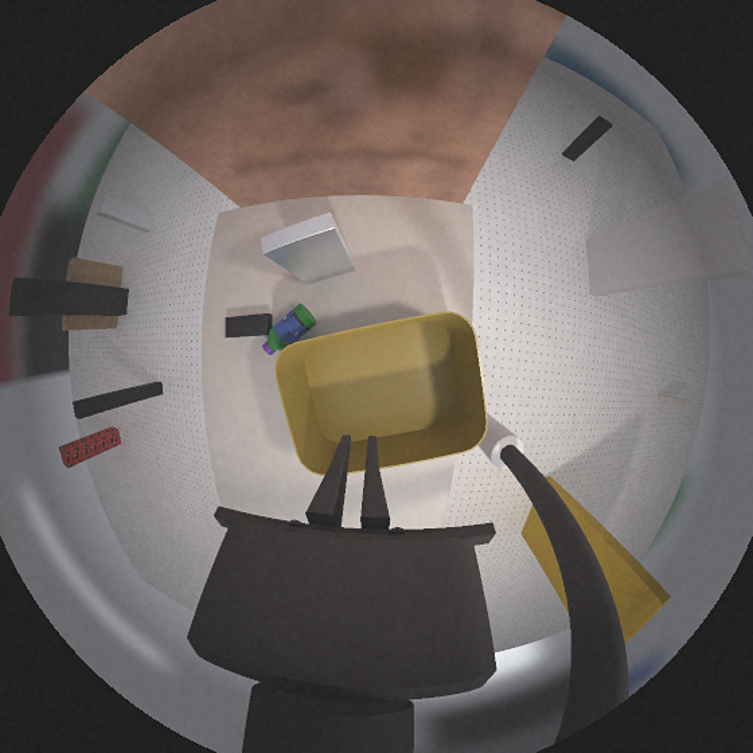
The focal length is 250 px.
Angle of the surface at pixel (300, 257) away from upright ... 0°
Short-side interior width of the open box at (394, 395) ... 227 millimetres
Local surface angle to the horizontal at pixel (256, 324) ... 0°
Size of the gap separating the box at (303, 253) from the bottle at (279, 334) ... 46 millimetres
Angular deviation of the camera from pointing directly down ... 8°
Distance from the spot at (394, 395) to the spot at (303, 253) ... 334 millimetres
